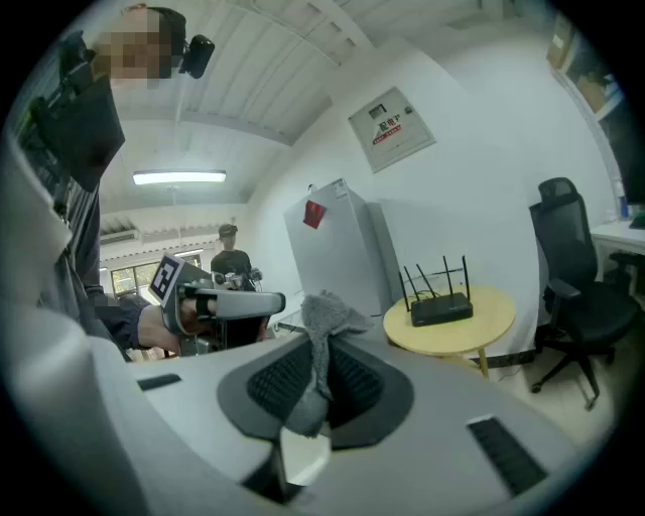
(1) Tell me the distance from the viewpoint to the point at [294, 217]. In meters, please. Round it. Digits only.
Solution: 1.07
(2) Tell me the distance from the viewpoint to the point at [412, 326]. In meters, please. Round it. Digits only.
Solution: 0.56
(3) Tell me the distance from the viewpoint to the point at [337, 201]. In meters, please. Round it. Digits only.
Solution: 0.89
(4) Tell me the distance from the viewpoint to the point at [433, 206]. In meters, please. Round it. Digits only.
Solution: 0.81
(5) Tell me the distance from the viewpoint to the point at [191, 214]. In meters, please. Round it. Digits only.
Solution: 2.78
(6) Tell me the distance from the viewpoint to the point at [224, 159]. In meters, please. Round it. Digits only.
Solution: 1.84
